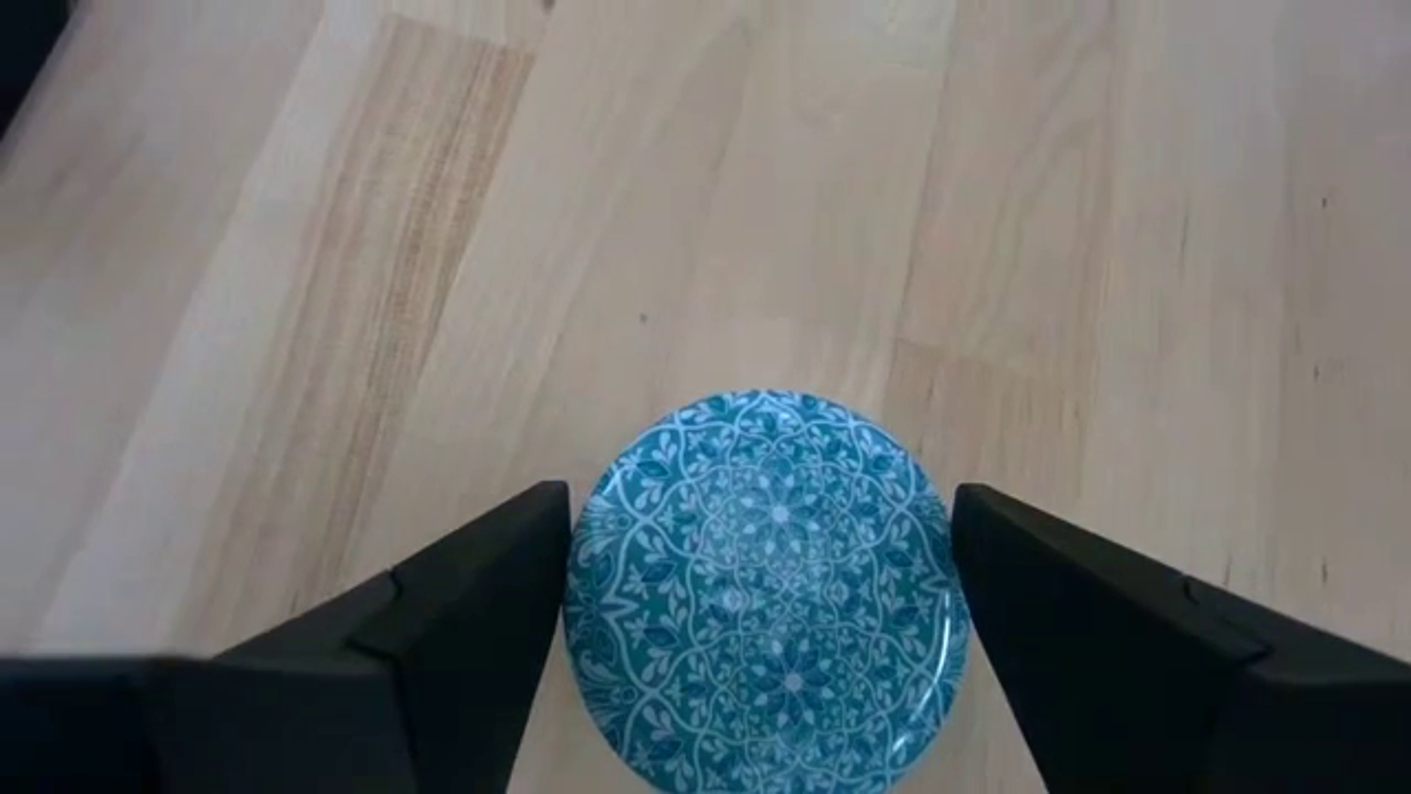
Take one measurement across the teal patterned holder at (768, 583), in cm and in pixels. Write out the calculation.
True size ≈ 5.7 cm
Opposite edges: (567, 591), (962, 591)
Apparent size = 962 - 567 = 395 px
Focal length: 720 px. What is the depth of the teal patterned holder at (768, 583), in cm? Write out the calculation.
Distance = focal length × true size / apparent size = 720 × 5.7 / 395 = 10.4 cm
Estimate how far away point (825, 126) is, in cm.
16.6
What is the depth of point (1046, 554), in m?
0.082
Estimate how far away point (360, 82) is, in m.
0.154
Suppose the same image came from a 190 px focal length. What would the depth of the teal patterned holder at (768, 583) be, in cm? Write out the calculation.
Distance = focal length × true size / apparent size = 190 × 5.7 / 395 = 2.7 cm
